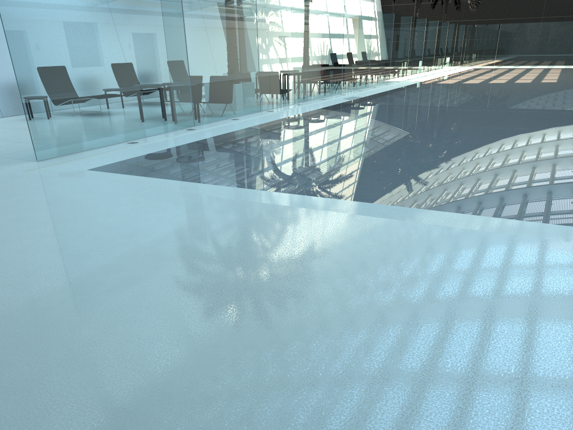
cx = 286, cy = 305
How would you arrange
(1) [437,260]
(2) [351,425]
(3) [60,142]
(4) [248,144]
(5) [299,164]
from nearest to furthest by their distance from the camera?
1. (2) [351,425]
2. (1) [437,260]
3. (5) [299,164]
4. (3) [60,142]
5. (4) [248,144]

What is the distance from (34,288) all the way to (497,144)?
7555mm

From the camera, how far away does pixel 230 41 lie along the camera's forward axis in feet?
36.1

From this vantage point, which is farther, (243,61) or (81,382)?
(243,61)

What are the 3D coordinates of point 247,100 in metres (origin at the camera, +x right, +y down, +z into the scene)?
(-0.97, -5.06, 12.04)

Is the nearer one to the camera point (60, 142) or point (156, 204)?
point (156, 204)

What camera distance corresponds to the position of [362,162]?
7141 millimetres

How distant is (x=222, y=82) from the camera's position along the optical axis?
36.2 ft

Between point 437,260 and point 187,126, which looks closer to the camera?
point 437,260

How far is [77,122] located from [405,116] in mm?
7472

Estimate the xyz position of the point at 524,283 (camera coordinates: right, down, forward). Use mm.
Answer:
(1618, -151, 3323)

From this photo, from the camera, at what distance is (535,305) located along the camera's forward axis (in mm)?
3038

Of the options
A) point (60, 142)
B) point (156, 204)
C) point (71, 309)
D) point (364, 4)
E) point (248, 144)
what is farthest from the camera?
point (364, 4)

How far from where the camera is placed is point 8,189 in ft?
19.5

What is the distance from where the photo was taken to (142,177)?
21.4ft

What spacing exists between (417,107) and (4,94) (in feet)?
35.9

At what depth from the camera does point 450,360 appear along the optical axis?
2.53m

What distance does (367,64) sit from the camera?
61.7ft

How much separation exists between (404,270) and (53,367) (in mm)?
2384

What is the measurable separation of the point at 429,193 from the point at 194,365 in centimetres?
401

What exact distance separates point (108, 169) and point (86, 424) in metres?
5.74

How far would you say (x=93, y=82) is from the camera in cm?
802

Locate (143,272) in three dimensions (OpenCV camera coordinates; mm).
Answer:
(-1062, -248, 3622)
